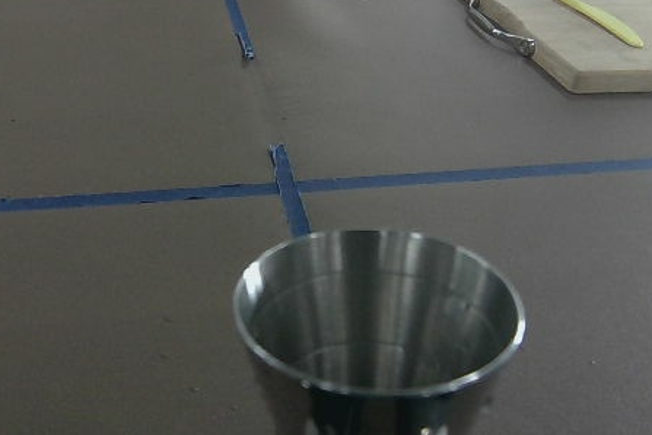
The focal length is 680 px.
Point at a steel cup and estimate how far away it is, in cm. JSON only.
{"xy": [381, 353], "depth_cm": 18.7}
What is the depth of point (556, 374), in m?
0.25
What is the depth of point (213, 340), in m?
0.26
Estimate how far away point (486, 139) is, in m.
0.40
